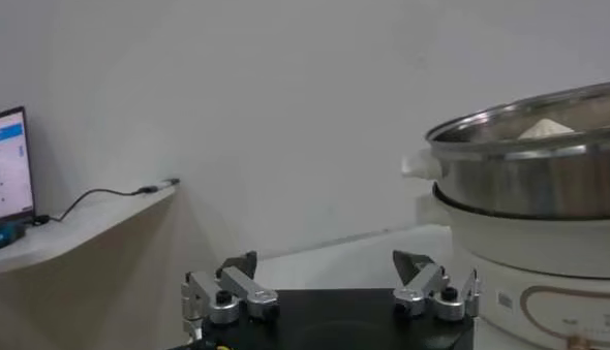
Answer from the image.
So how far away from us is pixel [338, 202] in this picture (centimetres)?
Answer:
72cm
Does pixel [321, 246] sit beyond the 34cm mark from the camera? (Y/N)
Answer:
Y
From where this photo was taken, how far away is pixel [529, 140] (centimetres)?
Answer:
27cm
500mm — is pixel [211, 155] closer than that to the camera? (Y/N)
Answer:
N
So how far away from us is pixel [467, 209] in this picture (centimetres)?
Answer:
34cm
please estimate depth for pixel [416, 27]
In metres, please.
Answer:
0.63m
